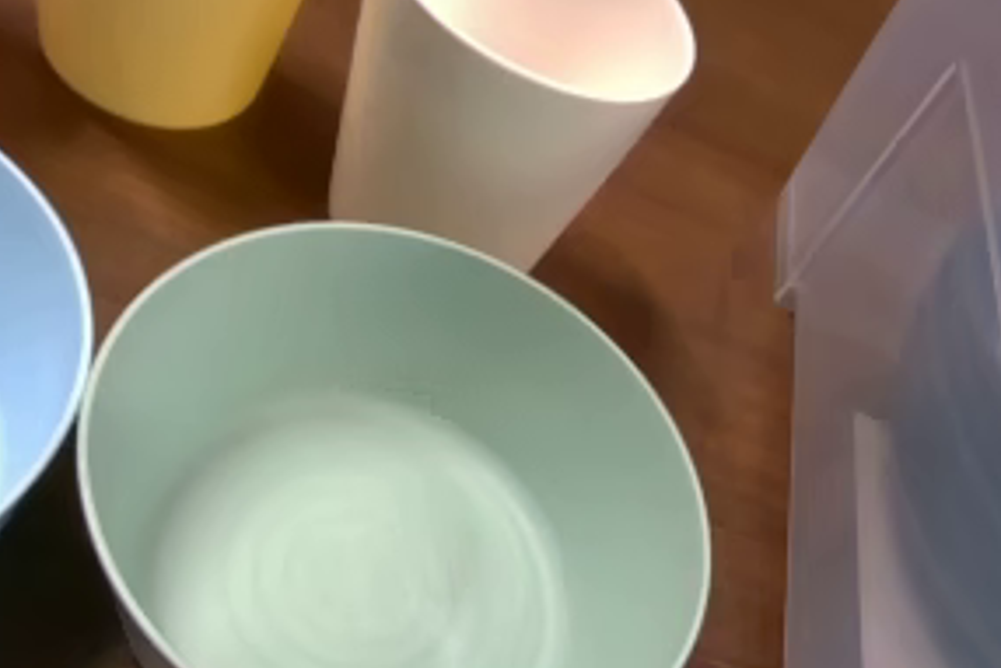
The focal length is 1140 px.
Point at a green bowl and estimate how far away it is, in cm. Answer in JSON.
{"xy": [397, 498], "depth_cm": 25.3}
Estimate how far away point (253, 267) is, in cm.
22.2
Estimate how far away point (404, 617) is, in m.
0.237
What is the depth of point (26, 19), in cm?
29.4
